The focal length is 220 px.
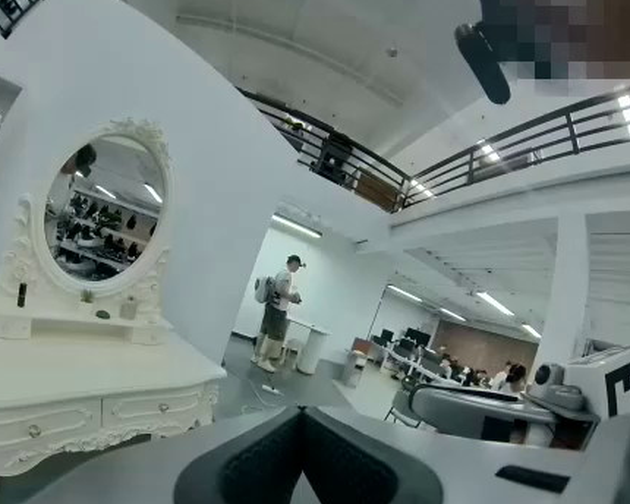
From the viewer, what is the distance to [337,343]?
4.088 meters

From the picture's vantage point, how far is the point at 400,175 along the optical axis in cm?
374.9

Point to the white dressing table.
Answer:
(60,362)

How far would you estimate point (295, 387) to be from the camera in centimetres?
262.4

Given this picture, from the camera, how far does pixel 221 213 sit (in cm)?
119.2

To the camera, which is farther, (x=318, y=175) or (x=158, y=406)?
(x=318, y=175)

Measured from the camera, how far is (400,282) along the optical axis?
16.016ft

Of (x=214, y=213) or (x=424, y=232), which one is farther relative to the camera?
(x=424, y=232)

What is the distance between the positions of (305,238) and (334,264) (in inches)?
29.90

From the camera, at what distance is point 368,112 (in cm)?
447.2

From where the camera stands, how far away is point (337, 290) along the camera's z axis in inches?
166.01

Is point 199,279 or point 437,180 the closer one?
point 199,279

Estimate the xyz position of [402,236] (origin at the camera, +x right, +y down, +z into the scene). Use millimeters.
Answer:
(1255, -247, 3129)

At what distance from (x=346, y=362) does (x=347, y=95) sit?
5.529m

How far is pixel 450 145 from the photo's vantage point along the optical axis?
12.878ft

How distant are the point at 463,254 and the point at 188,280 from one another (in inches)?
144.86

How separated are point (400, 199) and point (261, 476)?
408.2 centimetres

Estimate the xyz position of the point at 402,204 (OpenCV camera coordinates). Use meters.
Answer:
(1.460, -0.833, 3.662)
